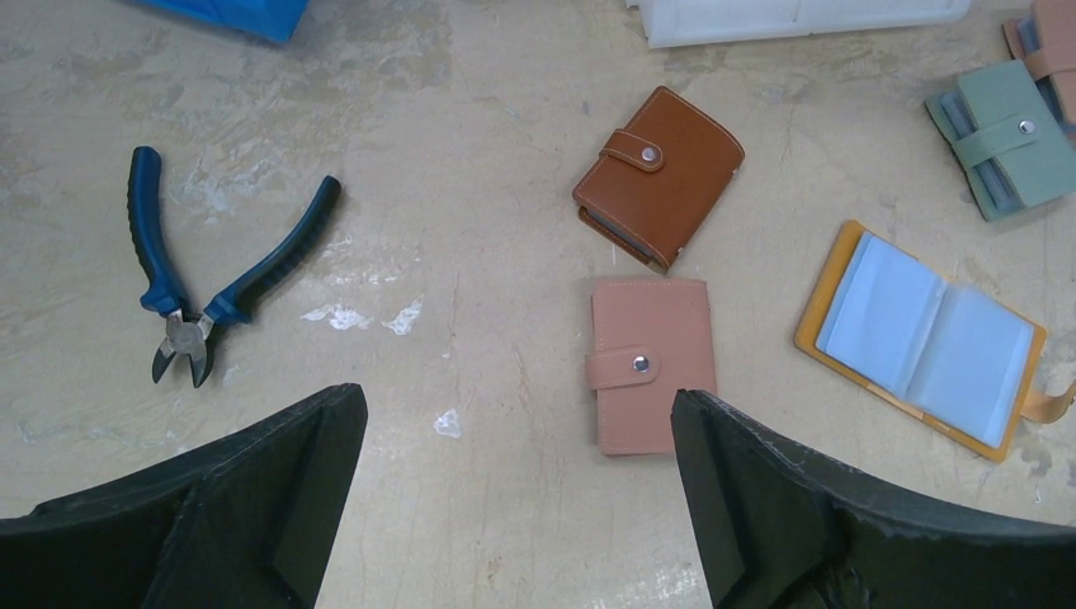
From the camera's view, would pushing the green wallet located at (991, 117) on its right side make it slide toward the brown wallet located at (647, 190)? Answer: yes
Suppose the green wallet located at (991, 117) leans over sideways onto the brown wallet located at (647, 190). Which side of the green wallet located at (991, 117) should be propped, right or left, camera's view? Answer: left
